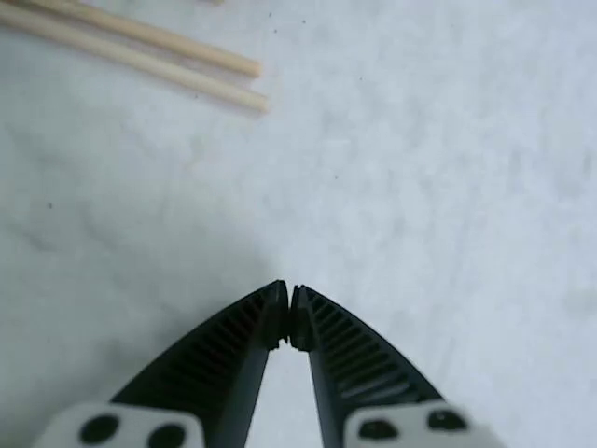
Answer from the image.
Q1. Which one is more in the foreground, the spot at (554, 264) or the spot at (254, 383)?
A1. spot at (254, 383)

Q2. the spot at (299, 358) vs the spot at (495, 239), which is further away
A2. spot at (495, 239)

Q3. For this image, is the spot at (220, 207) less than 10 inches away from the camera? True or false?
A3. true

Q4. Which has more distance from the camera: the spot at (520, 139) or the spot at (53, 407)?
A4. spot at (520, 139)

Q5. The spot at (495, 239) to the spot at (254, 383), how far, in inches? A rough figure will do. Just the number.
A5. 5

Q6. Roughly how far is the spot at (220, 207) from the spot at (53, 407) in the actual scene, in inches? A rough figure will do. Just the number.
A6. 3

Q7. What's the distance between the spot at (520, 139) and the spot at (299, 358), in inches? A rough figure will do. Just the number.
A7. 6

